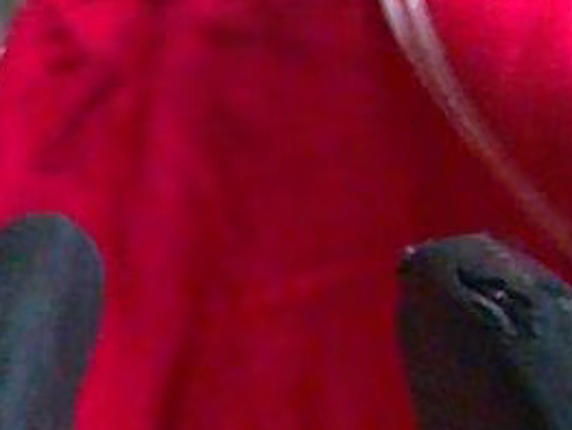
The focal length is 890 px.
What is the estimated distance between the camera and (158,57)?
0.247m

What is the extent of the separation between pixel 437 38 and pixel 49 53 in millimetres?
107

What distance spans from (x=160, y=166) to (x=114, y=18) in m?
0.044

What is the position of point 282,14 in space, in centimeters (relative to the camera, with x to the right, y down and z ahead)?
(-0.1, -5.4, 24.0)

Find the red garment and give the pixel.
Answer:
(319,171)

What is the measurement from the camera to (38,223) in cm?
9.3

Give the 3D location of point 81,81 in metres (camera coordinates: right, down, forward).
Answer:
(-0.058, -0.038, 0.246)

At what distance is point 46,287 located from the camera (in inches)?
3.10

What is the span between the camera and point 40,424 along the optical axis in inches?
2.61

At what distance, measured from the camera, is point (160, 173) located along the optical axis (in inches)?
9.85

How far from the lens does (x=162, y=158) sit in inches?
9.84

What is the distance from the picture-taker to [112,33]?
24.6 cm

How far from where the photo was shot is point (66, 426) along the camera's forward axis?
76 millimetres
